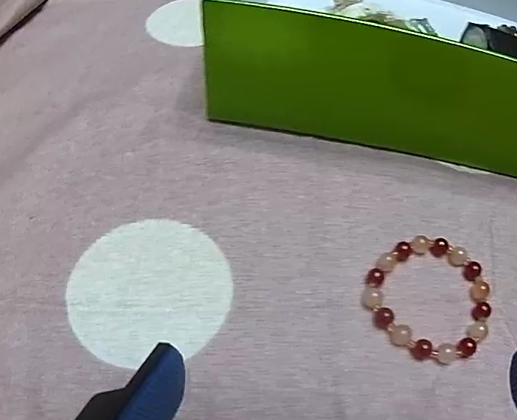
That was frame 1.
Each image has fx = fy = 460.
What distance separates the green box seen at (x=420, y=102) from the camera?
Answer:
20.2 cm.
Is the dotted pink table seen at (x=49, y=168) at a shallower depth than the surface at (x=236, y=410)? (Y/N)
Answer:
N.
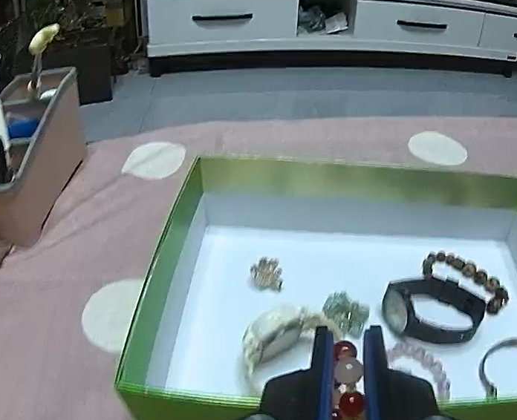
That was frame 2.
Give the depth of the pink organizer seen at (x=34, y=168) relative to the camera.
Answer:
38.5 cm.
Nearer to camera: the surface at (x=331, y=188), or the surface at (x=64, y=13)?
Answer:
The surface at (x=331, y=188).
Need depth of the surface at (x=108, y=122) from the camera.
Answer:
153.7 cm.
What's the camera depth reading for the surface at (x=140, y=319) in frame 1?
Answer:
17.7 cm.
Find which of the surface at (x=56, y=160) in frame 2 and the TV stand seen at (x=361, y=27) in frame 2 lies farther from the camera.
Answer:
The TV stand seen at (x=361, y=27) in frame 2.
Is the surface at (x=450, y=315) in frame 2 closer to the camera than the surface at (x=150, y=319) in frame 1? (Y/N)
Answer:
N.
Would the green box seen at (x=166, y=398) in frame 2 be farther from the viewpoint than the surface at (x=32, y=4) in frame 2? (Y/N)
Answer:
N.
